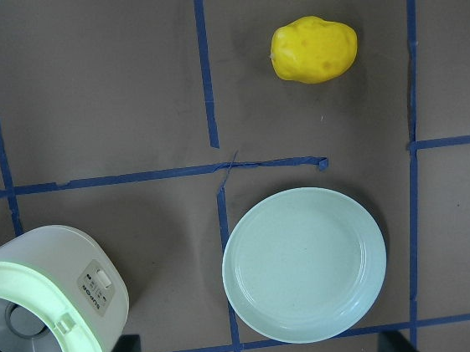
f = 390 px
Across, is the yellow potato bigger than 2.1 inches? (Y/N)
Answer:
Y
